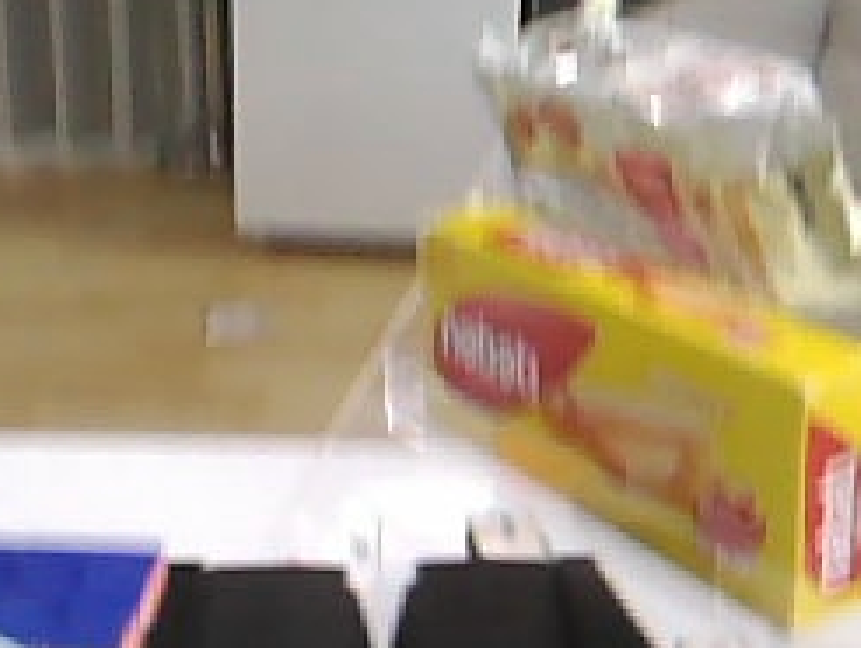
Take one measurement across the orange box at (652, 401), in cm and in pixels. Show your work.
Actual span ≈ 8.9 cm
Endpoints: (606, 519), (702, 278)
Apparent span = √((702 − 606)² + (519 − 278)²) = 259 px
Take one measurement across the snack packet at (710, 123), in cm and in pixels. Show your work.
Actual span ≈ 7.9 cm
Endpoints: (644, 251), (749, 49)
Apparent span = √((749 − 644)² + (251 − 49)²) = 228 px
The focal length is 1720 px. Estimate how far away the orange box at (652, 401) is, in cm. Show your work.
Distance from the camera = focal length × actual span / apparent span = 1720 × 8.9 / 259 = 59.1 cm
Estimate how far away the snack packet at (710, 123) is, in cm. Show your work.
Distance from the camera = focal length × actual span / apparent span = 1720 × 7.9 / 228 = 59.6 cm
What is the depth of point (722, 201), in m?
0.566
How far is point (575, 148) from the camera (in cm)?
61.9
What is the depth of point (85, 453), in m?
0.995
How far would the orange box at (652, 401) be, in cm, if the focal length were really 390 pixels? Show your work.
Distance from the camera = focal length × actual span / apparent span = 390 × 8.9 / 259 = 13.4 cm
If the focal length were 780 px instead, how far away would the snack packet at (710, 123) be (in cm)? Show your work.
Distance from the camera = focal length × actual span / apparent span = 780 × 7.9 / 228 = 27.0 cm
